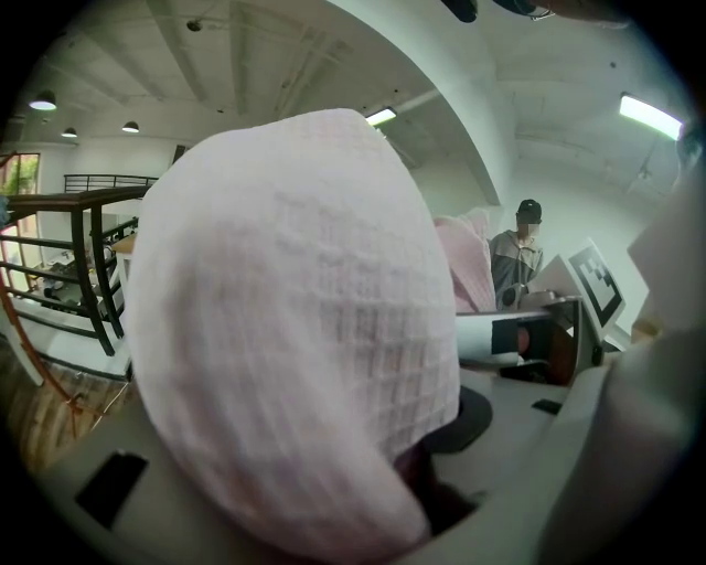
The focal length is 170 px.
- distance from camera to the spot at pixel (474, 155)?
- Around 112.4 cm.
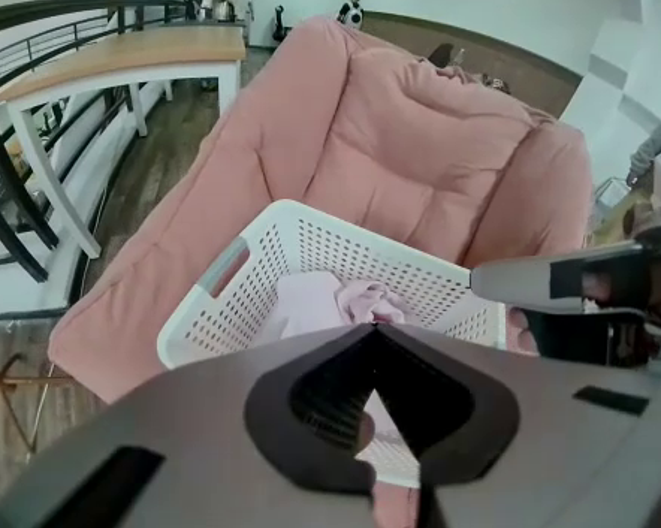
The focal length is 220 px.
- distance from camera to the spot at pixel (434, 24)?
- Around 191.3 cm.
